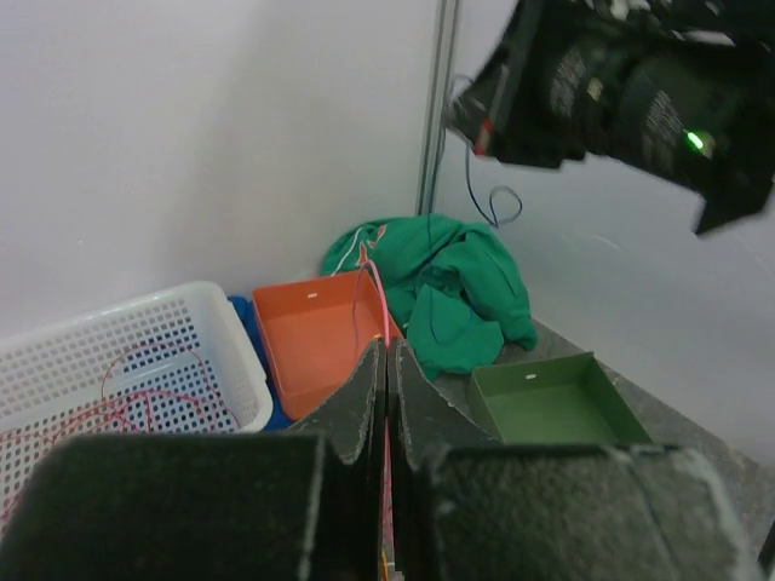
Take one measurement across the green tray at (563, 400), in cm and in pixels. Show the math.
Actual size: about 20.2 cm
Edges: (469, 398), (621, 398)
Size in the image = 621 - 469 = 152 px
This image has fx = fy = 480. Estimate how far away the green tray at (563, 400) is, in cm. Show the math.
Depth = focal length * actual size / size in the image = 480 * 20.2 / 152 = 63.8 cm
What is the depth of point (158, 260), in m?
0.647
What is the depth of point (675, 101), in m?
0.182
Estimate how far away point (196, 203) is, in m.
0.644
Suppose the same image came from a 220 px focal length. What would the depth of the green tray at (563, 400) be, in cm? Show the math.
Depth = focal length * actual size / size in the image = 220 * 20.2 / 152 = 29.2 cm
